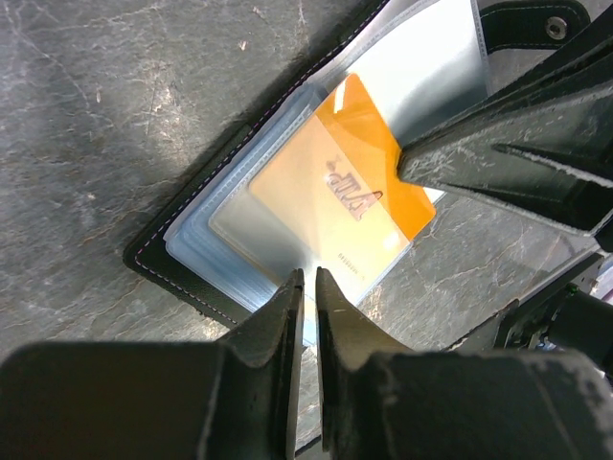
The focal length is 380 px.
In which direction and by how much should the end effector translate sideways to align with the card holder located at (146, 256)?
left by 5.0 centimetres

